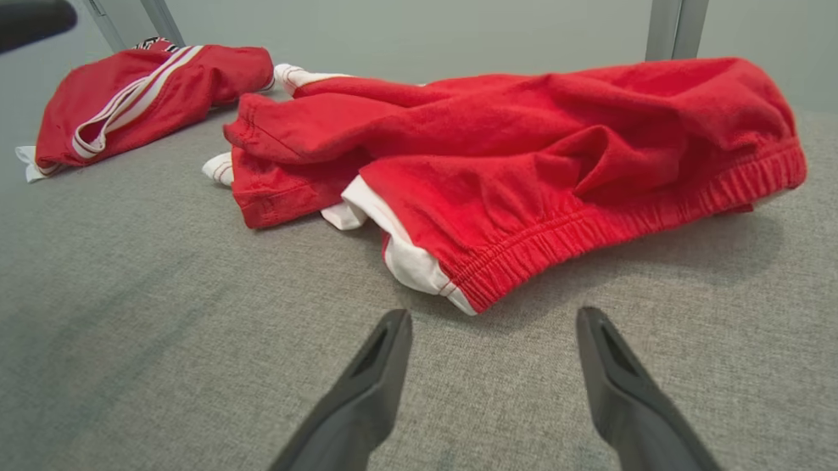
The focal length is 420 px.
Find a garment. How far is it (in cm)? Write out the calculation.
Location: (144, 92)
Opposite edges: (38, 134), (258, 48)
Apparent span = sqrt((258 - 38)^2 + (134 - 48)^2) = 236 px
Physical span ≈ 20.5 cm
Depth = focal length * physical span / apparent span = 420 * 20.5 / 236 = 36.5 cm
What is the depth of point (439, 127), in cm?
17.9
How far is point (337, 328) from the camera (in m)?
0.176
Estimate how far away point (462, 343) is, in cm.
16.2
